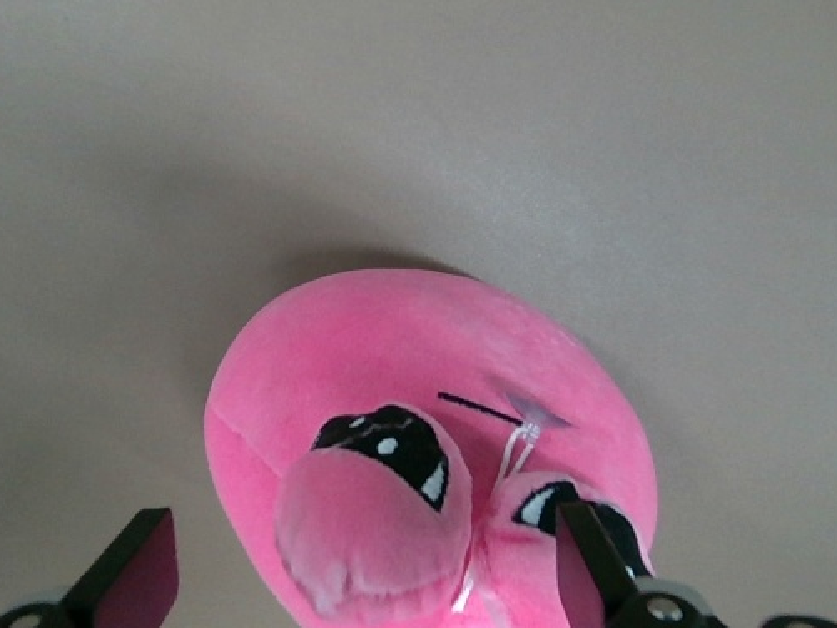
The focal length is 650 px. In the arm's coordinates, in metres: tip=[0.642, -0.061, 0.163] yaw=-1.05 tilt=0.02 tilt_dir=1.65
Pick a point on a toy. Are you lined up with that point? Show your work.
Toy: at (423, 446)
Spot straight below the gripper: (367, 518)
Offset right in the picture ≈ 0.014 m
Offset up in the picture ≈ 0.015 m
Picture right, in the arm's axes = (cos(yaw), sin(yaw)) = (cos(-1.05), sin(-1.05)) = (0.498, -0.867)
Picture up, in the arm's axes = (-sin(yaw), cos(yaw)) = (0.867, 0.498)
Move = offset right * picture right + offset up * picture up = 0.014 * (0.498, -0.867) + 0.015 * (0.867, 0.498) = (0.020, -0.005) m
New position = tip + move = (0.642, -0.061) + (0.020, -0.005) = (0.662, -0.066) m
Distance to move = sqrt(0.020^2 + (-0.005)^2) = 0.021 m
Lined up (within 0.02 m)? 0.021 >= 0.02, so no
